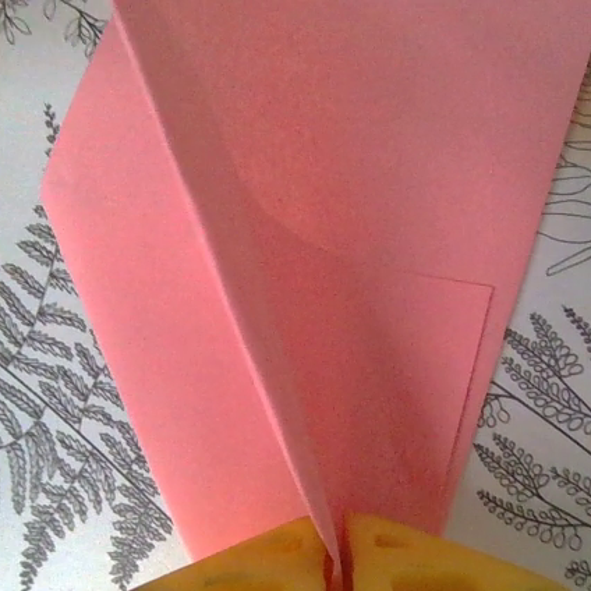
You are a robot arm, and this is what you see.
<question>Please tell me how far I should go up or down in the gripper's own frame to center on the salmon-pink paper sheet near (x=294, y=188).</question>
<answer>up by 0.053 metres</answer>
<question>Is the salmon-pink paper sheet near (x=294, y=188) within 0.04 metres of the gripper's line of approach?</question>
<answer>no</answer>
